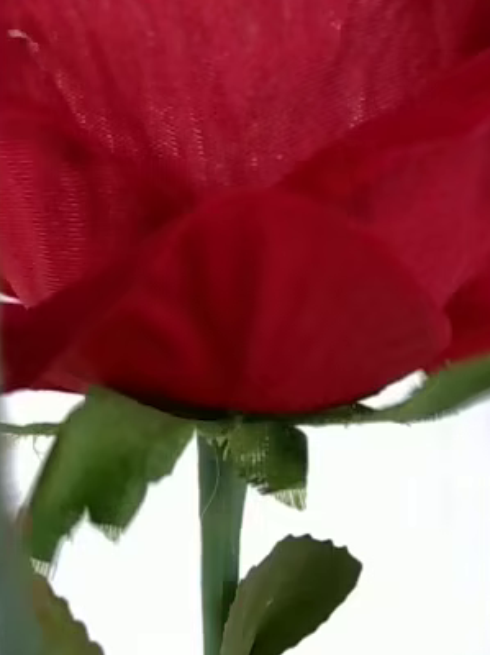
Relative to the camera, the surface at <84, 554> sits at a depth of 26.1 cm.
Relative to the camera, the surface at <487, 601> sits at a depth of 25.6 cm.
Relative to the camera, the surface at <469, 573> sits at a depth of 25.6 cm.
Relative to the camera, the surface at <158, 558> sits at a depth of 25.9 cm.
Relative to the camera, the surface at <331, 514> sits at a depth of 25.9 cm.
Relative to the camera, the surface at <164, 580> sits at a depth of 26.0 cm.
